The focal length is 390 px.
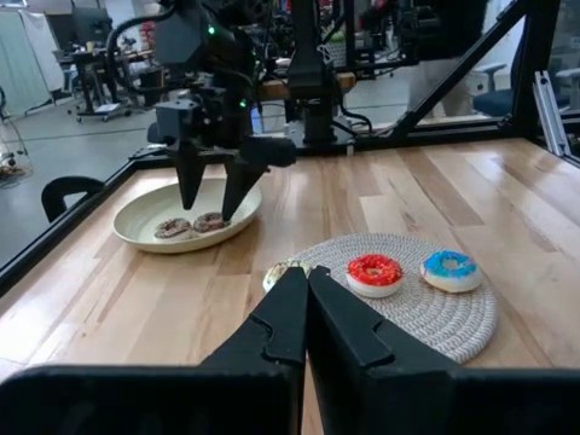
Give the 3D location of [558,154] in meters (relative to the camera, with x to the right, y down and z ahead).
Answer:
(0.436, -0.103, 0.648)

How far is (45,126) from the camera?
15.976ft

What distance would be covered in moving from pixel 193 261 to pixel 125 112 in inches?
208.10

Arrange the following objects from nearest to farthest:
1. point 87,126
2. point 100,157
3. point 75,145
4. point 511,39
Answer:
point 511,39, point 100,157, point 75,145, point 87,126

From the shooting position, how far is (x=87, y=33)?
4571mm

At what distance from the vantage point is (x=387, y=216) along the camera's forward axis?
1.673ft

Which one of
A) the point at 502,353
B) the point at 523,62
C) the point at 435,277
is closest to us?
the point at 502,353

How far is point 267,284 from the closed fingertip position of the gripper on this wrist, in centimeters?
26.7

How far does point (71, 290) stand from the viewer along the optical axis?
0.42m

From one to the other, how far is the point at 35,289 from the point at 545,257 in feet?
1.81

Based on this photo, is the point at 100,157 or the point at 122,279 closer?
the point at 122,279

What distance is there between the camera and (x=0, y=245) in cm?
242.2

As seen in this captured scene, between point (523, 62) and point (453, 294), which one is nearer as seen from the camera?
point (453, 294)

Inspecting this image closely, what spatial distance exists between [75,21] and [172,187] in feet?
16.58

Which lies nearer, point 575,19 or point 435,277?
point 435,277

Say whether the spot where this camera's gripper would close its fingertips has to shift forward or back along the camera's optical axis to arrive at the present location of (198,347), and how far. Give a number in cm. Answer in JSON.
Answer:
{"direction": "forward", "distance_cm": 22.7}

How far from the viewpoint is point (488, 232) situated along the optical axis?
0.46 m

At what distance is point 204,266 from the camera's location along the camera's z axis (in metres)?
0.45

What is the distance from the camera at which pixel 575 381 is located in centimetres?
3.6

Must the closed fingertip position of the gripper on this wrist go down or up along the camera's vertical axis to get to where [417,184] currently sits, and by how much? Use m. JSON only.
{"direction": "up", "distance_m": 0.070}

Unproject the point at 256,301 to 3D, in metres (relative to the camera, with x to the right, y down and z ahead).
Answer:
(-0.033, 0.082, 0.382)

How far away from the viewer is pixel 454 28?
5.509 feet

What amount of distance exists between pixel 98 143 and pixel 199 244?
401.1 cm

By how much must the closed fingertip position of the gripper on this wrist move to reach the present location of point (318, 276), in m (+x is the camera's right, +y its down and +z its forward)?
(0.001, -0.005, -0.011)

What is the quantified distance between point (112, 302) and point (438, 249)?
0.35 meters

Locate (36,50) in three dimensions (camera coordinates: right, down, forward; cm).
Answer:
(-300.7, -198.9, 450.4)

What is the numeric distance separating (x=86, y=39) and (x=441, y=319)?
5424mm
